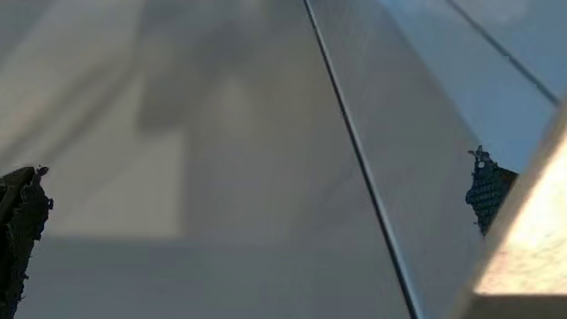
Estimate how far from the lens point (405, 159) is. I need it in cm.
31 centimeters.
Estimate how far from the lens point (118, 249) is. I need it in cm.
23 centimeters.
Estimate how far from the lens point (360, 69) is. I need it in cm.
41 centimeters.
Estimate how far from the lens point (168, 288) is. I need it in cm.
22 centimeters.
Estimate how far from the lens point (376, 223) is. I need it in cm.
27 centimeters.
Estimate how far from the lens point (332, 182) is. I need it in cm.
29 centimeters.
